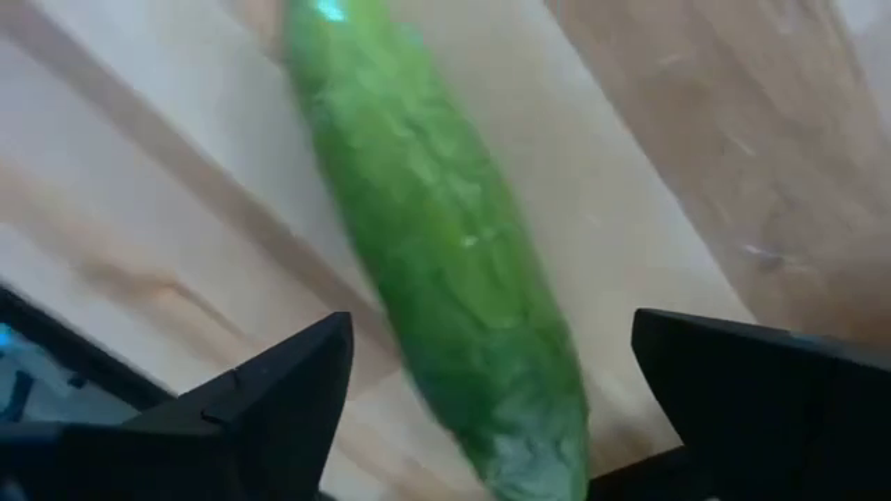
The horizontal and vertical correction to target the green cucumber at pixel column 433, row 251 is 2 centimetres left and 2 centimetres up.
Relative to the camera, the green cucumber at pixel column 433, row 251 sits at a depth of 10 centimetres.
